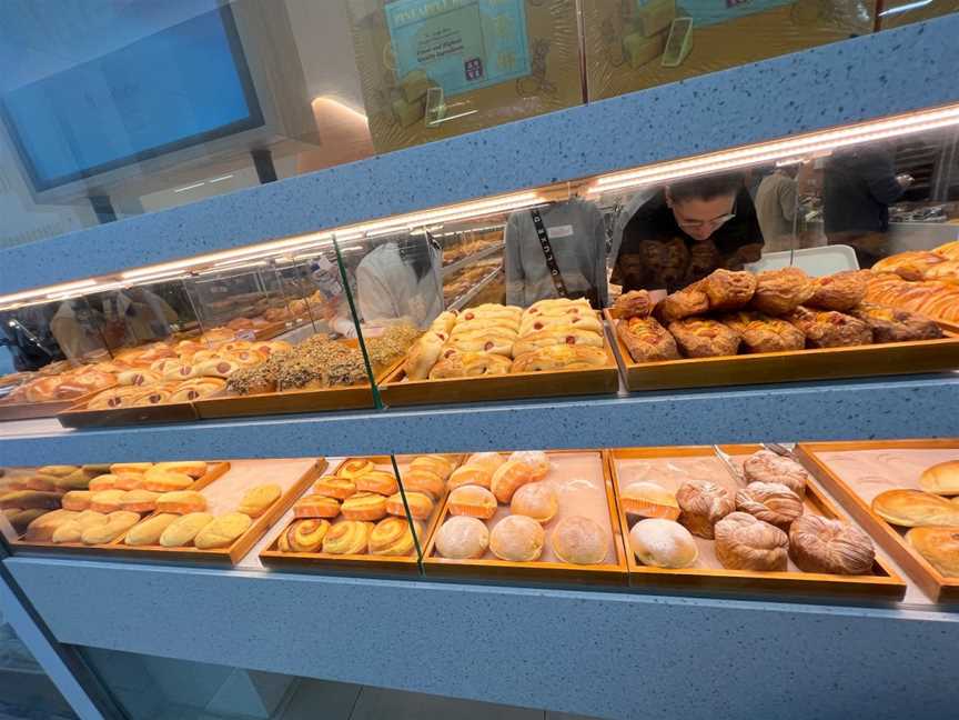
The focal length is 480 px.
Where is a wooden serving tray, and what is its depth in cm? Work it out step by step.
Pixel: (742, 578)
Opposite edges: (613, 482), (901, 598)
Size in pixels = √((901 - 613)² + (598 - 482)²) = 310 px
Real size ≈ 38.1 cm
Distance = focal length × real size / size in pixels = 480 × 38.1 / 310 = 59.0 cm
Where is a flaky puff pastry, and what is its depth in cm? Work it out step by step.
Pixel: (830, 547)
Opposite edges: (789, 536), (875, 558)
Size in pixels = √((875 - 789)² + (558 - 536)²) = 89 px
Real size ≈ 10.7 cm
Distance = focal length × real size / size in pixels = 480 × 10.7 / 89 = 57.7 cm
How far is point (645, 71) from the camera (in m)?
0.477
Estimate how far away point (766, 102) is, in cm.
44.4
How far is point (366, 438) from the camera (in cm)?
63.8
